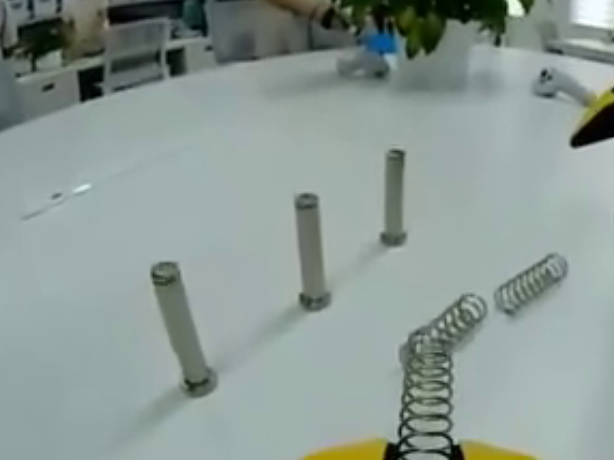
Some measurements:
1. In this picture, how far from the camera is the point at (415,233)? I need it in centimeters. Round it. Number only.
29
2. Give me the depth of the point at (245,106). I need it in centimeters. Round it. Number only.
70
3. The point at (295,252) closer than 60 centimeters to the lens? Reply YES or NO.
YES.
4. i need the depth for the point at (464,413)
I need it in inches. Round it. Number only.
6
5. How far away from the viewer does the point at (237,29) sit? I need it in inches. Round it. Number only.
95
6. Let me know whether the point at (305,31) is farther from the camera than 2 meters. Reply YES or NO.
NO.
